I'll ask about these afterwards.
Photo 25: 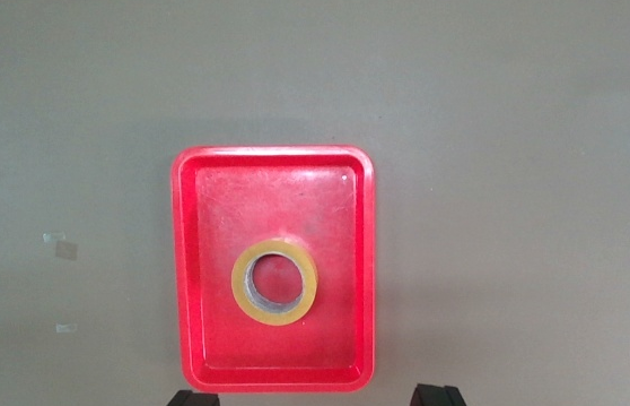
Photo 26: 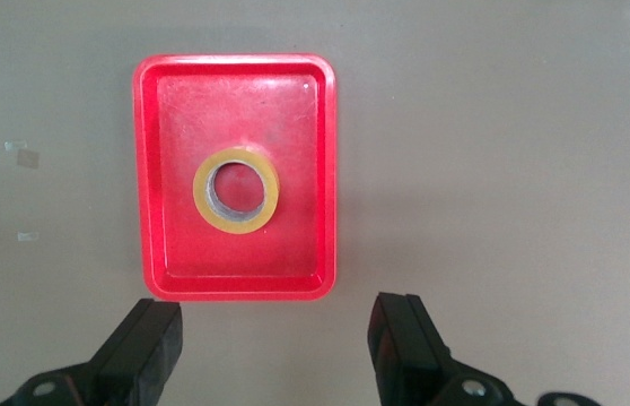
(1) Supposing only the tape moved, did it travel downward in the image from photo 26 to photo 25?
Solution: yes
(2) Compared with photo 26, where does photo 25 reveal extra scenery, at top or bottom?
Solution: top
